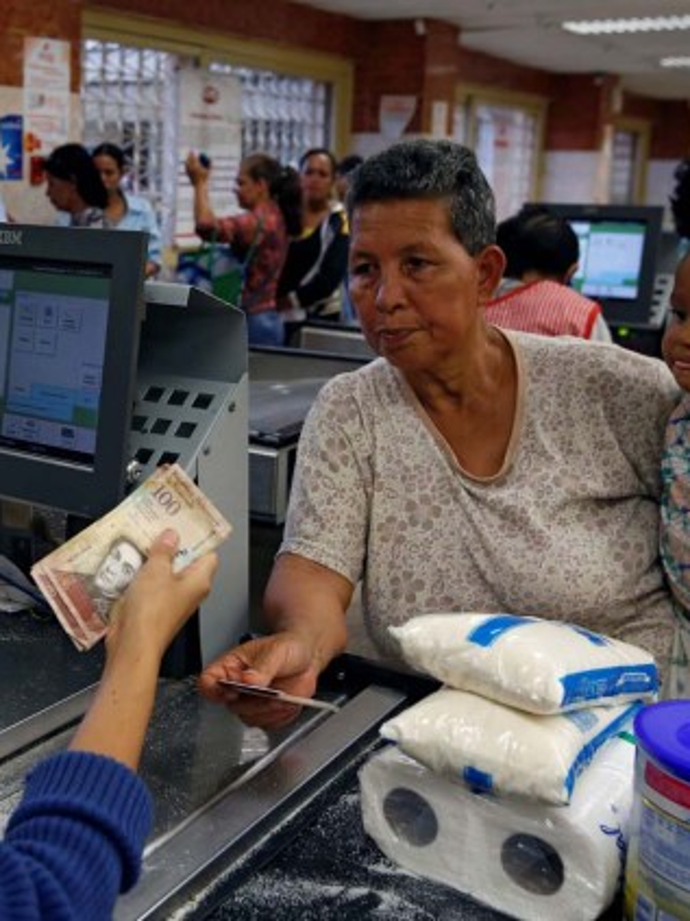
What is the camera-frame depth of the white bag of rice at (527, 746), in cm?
91.6
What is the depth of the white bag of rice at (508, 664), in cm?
99.2
